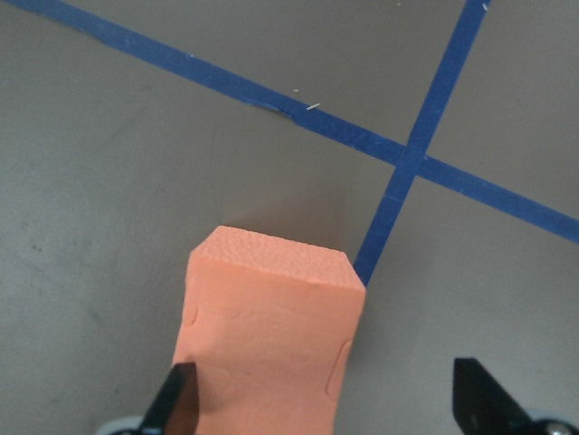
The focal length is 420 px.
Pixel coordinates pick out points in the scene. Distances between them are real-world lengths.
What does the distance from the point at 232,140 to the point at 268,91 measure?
0.027 m

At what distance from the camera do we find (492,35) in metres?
0.183

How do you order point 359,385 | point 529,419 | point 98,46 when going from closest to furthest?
point 529,419
point 98,46
point 359,385

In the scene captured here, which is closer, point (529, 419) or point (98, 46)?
point (529, 419)

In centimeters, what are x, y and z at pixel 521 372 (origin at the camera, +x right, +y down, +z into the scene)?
(11.2, 7.4, 20.3)

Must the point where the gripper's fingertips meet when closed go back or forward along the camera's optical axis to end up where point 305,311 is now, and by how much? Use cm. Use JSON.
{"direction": "back", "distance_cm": 2.4}

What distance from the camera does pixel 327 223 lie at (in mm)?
193

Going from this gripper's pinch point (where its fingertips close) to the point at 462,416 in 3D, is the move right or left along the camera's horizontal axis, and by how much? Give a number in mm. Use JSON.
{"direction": "right", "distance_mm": 45}

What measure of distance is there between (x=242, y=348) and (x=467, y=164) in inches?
5.04

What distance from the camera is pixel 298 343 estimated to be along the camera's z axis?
0.452ft

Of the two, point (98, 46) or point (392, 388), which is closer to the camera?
point (98, 46)

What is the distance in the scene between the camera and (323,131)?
0.188m

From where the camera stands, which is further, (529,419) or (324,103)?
(324,103)

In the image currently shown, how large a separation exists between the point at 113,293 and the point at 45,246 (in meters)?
0.038

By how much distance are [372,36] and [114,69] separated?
114 mm

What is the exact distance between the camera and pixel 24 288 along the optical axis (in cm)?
19.7

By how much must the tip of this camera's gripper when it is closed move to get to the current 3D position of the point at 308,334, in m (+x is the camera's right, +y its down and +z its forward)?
(-0.007, -0.020, -0.023)

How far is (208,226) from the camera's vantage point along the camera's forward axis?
193 millimetres

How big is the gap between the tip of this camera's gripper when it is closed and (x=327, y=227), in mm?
64

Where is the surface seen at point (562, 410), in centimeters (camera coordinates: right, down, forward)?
(13.4, 9.4, 20.5)

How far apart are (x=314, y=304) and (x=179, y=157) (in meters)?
0.096

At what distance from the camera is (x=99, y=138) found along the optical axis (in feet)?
0.617

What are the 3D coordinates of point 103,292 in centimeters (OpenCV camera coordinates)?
(-8.8, 3.4, 19.7)

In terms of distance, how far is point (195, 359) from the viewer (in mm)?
139

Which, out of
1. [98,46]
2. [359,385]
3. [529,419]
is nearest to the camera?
[529,419]

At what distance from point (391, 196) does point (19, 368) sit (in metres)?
0.196

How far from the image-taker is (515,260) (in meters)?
0.195
